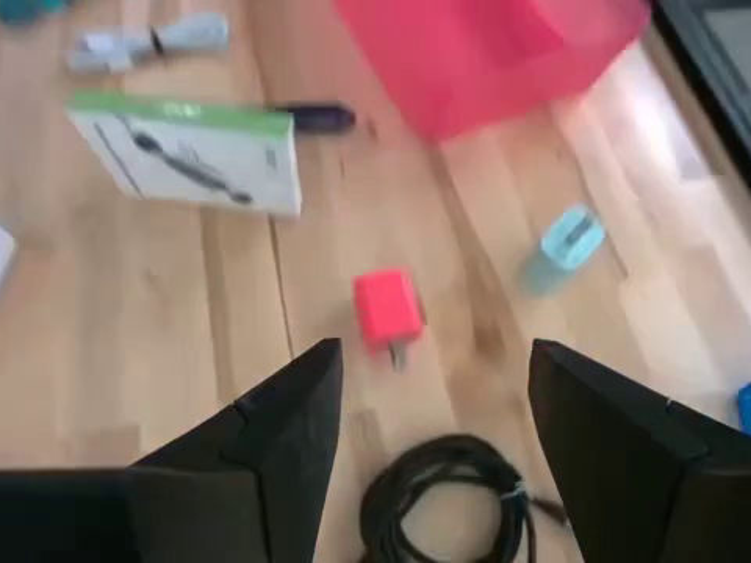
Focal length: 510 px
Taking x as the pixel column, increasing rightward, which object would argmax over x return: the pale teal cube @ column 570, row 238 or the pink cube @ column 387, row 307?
the pale teal cube
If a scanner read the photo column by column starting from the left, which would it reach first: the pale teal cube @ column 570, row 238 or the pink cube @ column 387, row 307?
the pink cube
